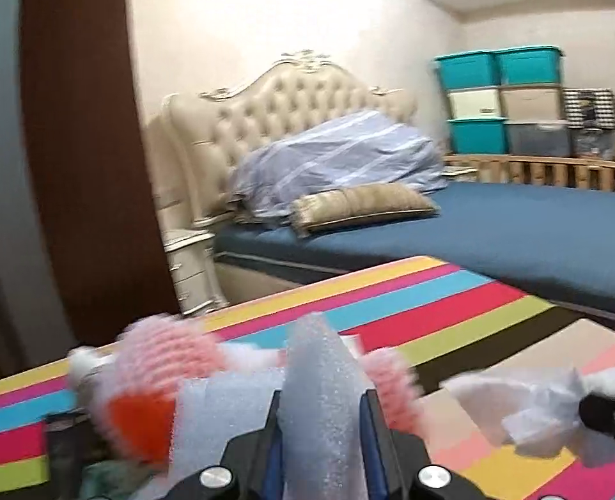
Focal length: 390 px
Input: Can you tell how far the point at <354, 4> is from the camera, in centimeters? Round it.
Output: 278 centimeters
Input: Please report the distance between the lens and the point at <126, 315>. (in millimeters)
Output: 810 millimeters
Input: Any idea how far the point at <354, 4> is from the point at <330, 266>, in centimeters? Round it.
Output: 253 centimeters
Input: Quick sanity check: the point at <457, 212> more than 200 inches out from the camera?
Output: nope
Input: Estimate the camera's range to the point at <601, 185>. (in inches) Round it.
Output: 95 inches
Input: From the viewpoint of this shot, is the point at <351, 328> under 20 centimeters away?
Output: nope
